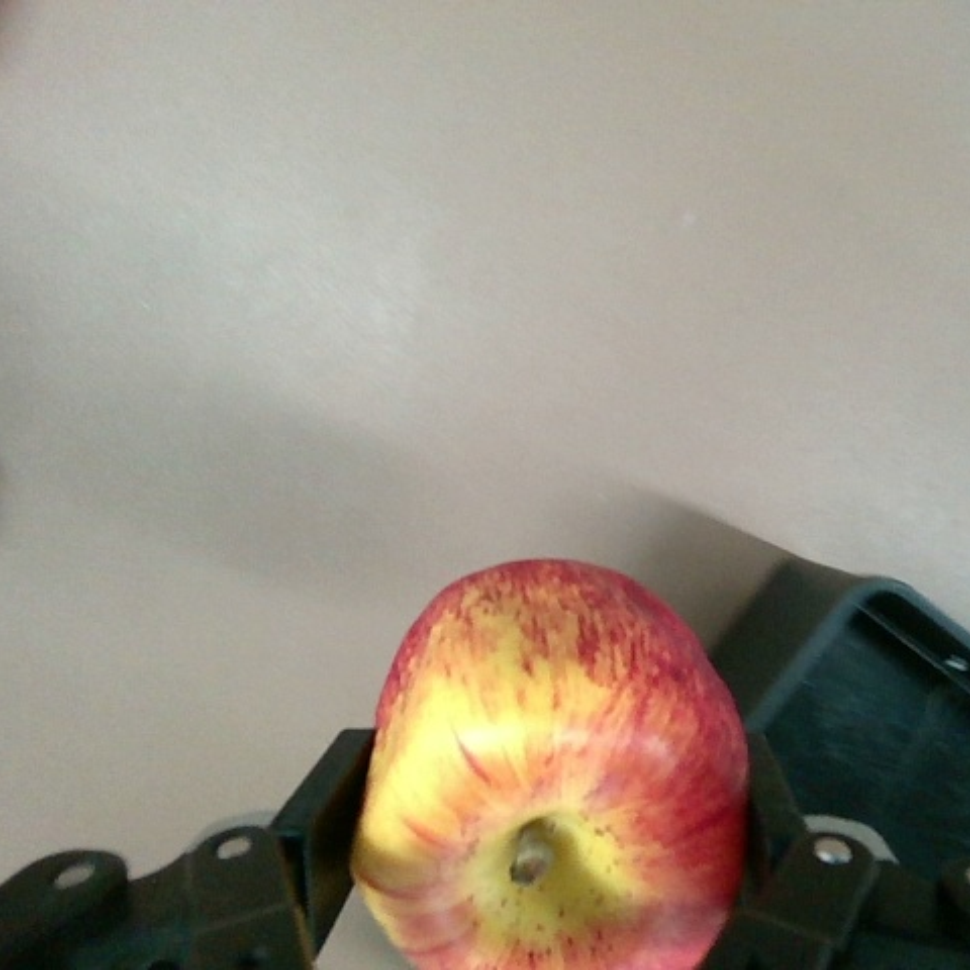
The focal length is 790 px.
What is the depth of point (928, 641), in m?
0.33
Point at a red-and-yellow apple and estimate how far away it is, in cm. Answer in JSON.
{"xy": [556, 813], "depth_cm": 11.9}
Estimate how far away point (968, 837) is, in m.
0.36
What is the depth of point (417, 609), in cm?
34.4
